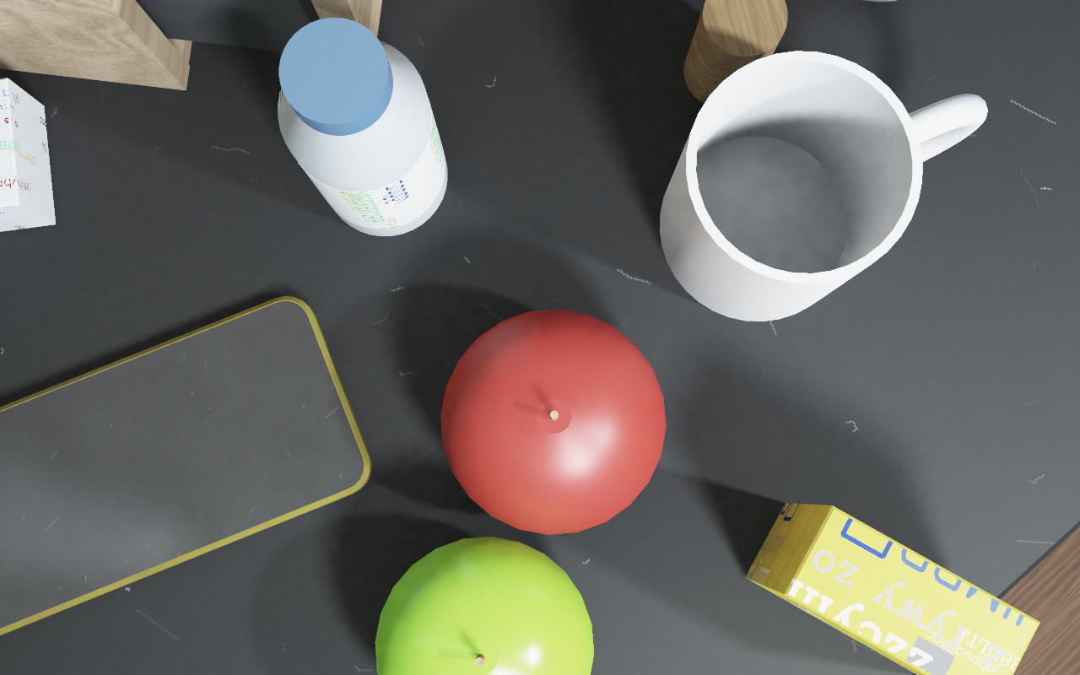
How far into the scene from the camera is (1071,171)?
523mm

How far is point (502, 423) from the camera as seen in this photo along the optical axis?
0.45m

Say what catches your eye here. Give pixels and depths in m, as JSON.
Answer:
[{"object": "mug", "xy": [798, 181], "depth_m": 0.519}, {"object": "bottle", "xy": [361, 126], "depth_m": 0.401}]

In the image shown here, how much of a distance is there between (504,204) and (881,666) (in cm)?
21.2

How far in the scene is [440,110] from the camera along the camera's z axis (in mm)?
526

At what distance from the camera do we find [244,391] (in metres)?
0.51

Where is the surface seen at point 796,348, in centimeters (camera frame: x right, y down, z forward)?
(9.2, 0.4, 51.7)

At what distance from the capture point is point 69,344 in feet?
1.70

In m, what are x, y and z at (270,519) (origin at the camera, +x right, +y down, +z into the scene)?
(-0.094, 0.064, 0.502)

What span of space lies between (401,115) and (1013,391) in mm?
246

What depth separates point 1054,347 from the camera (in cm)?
51.7

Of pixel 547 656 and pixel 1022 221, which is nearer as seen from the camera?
pixel 547 656

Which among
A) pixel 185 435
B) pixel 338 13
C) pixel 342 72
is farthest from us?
pixel 185 435

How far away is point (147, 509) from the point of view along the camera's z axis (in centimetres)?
50.3

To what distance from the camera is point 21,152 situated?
1.620ft

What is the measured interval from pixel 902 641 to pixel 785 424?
110 millimetres

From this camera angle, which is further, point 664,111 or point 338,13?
point 664,111

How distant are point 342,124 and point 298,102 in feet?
0.04
